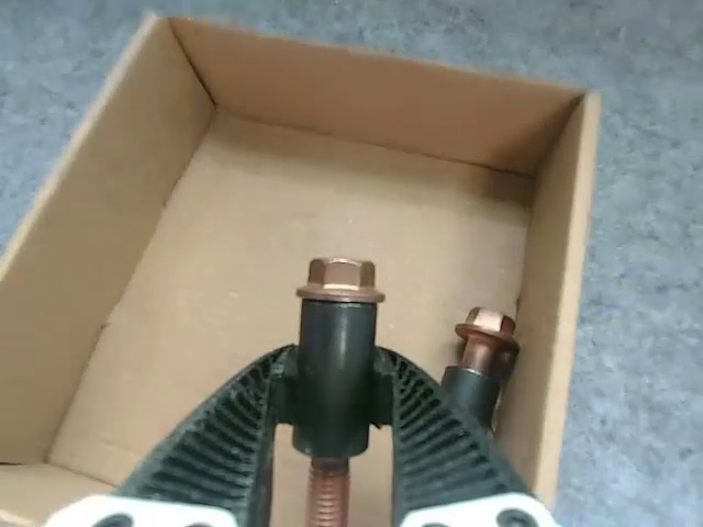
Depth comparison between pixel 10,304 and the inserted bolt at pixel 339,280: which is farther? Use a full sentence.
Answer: Between pixel 10,304 and the inserted bolt at pixel 339,280, the greater distance from the camera belongs to pixel 10,304.
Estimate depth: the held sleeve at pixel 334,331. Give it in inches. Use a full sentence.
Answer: The held sleeve at pixel 334,331 sits 4.2 in from the camera.
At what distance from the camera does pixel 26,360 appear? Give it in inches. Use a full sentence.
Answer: Seen from the camera, pixel 26,360 lies at a depth of 5.8 in.
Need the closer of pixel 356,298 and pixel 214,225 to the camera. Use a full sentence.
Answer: Of pixel 356,298 and pixel 214,225, the shallower in depth is pixel 356,298.
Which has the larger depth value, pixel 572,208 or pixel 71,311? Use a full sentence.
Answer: Of pixel 572,208 and pixel 71,311, the one sitting further away is pixel 71,311.
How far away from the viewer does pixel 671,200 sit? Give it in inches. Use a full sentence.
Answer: The image puts pixel 671,200 at a depth of 7.6 in.
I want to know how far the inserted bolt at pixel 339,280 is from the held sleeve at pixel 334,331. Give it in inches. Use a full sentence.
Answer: A straight line from the inserted bolt at pixel 339,280 to the held sleeve at pixel 334,331 would be 0.4 in long.
